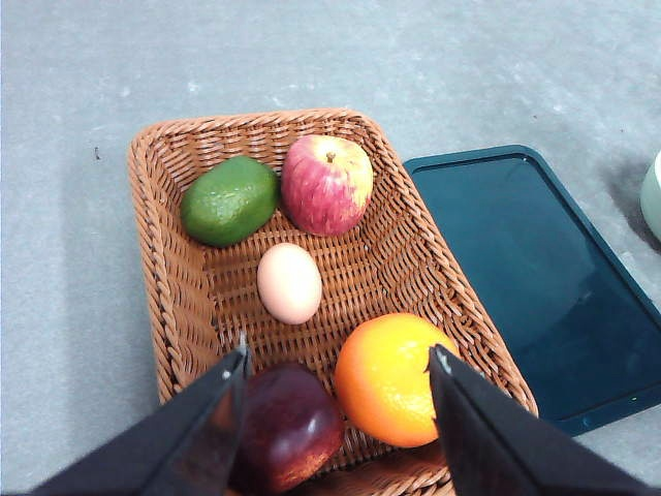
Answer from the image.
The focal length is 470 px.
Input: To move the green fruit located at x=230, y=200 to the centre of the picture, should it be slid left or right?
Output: Right.
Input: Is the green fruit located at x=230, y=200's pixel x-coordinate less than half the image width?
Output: Yes.
